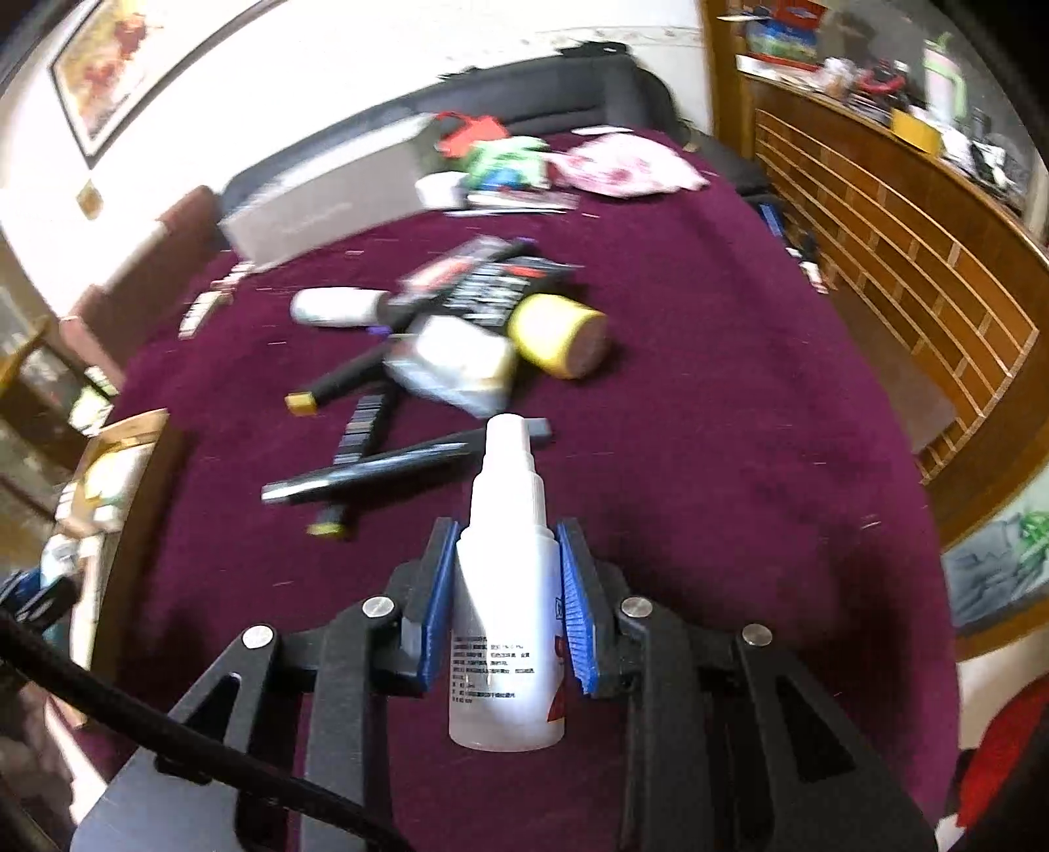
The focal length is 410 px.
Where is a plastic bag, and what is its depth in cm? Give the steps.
Position in the image: (452, 367)
Opposite edges: (439, 401), (468, 322)
Apparent size = √((468 - 439)² + (401 - 322)²) = 84 px
Physical size ≈ 4.6 cm
Distance = focal length · physical size / apparent size = 410 · 4.6 / 84 = 22.5 cm
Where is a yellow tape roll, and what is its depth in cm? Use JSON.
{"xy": [558, 334], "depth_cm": 19.8}
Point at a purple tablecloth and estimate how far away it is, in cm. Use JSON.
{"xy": [720, 426], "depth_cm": 18.4}
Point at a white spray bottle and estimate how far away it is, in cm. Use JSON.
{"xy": [505, 589], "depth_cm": 9.3}
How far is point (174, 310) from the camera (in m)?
0.518
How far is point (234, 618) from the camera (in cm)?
18.3
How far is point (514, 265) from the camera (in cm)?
25.3
